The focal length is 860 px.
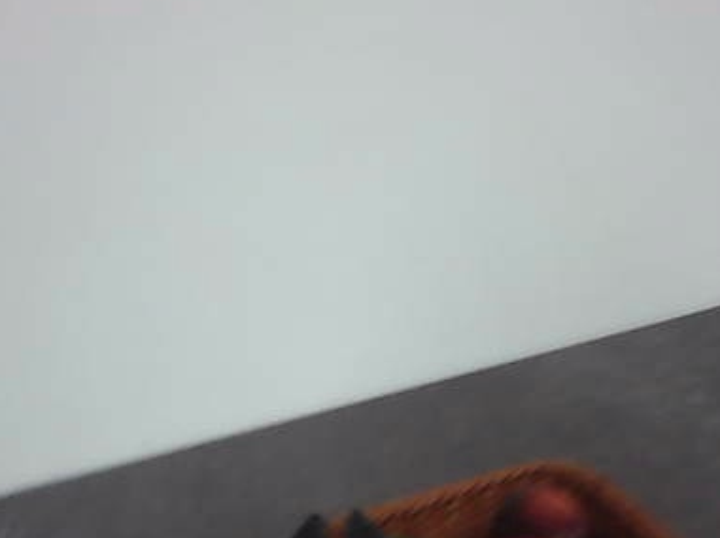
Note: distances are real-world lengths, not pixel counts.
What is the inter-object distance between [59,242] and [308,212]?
208 mm

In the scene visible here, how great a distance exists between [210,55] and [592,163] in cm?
36.4

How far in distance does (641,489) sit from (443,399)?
0.23 meters

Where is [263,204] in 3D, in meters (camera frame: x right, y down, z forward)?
(-0.082, -0.055, 0.734)

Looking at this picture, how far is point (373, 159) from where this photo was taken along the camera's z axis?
753 millimetres

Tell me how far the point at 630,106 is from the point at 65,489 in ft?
2.02

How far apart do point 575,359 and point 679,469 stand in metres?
0.23

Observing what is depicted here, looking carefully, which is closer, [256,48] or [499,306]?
[256,48]

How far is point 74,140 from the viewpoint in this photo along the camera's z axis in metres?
0.68

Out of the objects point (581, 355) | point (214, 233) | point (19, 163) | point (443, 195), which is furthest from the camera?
point (581, 355)

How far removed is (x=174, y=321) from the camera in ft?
2.41

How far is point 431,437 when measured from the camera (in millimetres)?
717

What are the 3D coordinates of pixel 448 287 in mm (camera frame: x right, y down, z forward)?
(83, 18, 806)

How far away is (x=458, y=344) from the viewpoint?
0.82m

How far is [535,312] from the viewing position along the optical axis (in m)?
0.84

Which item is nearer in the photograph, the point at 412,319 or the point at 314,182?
the point at 314,182

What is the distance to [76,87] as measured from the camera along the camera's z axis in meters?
0.67

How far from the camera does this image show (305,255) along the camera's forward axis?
2.480ft

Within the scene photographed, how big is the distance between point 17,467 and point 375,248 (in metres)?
0.37

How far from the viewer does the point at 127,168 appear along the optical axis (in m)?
0.69

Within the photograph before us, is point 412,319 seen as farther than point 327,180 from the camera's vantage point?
Yes

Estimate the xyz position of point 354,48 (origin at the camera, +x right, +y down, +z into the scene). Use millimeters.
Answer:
(-5, -182, 726)

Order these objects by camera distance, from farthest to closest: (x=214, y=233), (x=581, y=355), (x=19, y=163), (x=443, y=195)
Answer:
1. (x=581, y=355)
2. (x=443, y=195)
3. (x=214, y=233)
4. (x=19, y=163)
